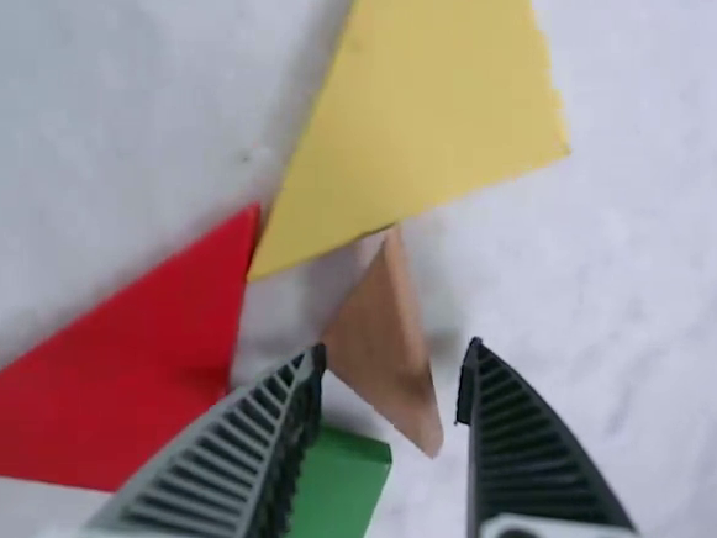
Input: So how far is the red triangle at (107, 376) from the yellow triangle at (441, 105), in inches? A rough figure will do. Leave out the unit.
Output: 3
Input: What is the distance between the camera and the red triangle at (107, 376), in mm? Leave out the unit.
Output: 108
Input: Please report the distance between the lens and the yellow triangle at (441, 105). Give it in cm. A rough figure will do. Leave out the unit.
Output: 10
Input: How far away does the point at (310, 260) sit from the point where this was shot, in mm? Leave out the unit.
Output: 113
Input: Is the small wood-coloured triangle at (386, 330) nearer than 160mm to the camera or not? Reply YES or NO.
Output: YES
